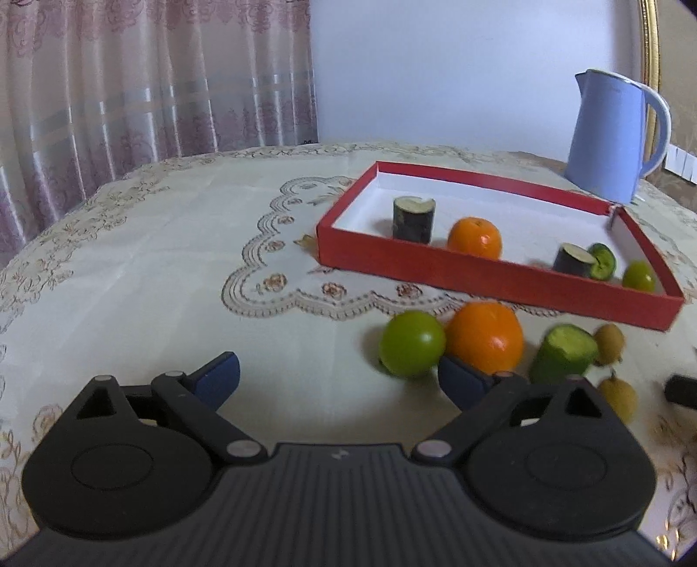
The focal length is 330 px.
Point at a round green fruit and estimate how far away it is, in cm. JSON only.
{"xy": [412, 343], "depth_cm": 14.7}
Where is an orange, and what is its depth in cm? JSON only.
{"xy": [485, 333], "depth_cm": 14.7}
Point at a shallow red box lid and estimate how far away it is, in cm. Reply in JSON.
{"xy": [536, 217], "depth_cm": 31.9}
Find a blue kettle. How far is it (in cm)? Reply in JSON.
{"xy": [606, 164], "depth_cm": 39.4}
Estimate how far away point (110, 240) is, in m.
0.303
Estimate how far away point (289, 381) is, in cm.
16.3
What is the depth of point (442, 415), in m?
0.142
